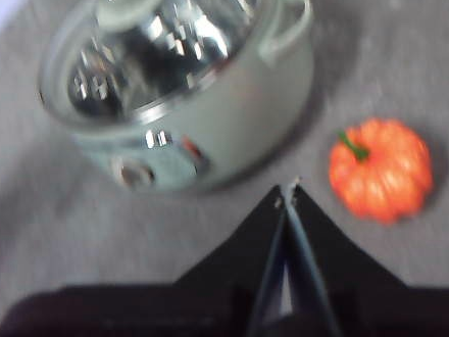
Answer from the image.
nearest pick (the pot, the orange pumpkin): the orange pumpkin
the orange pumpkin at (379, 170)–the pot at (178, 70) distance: 30.4 centimetres
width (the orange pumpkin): 7.8 centimetres
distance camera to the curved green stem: 35.5 centimetres
